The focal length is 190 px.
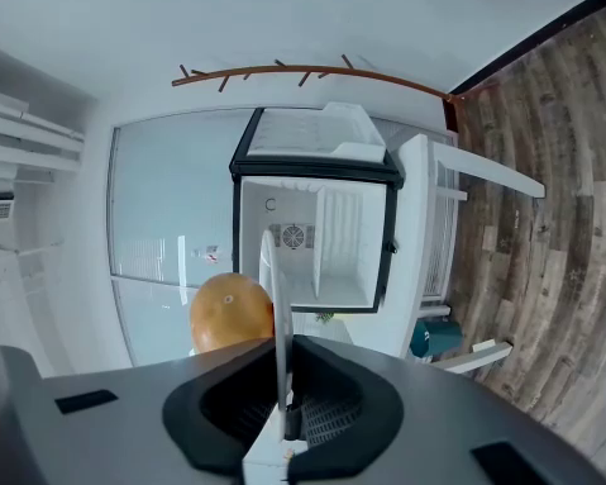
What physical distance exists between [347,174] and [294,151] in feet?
0.50

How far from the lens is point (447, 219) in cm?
107.5

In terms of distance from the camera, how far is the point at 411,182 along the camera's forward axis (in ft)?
1.56

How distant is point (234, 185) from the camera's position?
1.668 ft

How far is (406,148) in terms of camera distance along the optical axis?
1.574ft

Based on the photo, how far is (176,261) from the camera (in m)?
1.02

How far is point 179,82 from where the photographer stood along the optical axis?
676 mm

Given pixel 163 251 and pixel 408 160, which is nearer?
pixel 408 160

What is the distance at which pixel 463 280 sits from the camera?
38.65 inches

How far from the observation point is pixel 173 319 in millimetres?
1065

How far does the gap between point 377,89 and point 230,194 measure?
1.07 meters

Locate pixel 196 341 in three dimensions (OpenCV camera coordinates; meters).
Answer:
(-0.069, 0.065, 0.106)

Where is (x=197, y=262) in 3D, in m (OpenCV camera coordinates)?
(-0.616, 0.120, 1.028)

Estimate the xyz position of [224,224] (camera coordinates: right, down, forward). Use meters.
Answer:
(-0.436, -0.099, 1.010)

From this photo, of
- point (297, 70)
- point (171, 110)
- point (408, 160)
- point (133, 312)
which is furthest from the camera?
point (133, 312)

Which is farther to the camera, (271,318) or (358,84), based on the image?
(358,84)

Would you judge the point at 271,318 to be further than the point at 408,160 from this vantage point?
No

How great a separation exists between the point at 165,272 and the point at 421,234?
4.310ft

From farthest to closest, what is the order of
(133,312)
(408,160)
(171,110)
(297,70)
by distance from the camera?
(133,312)
(171,110)
(297,70)
(408,160)

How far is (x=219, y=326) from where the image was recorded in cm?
10.3

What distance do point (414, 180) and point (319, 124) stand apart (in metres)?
0.36

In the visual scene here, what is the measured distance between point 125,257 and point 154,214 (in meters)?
0.40

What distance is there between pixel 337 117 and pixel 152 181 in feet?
3.57
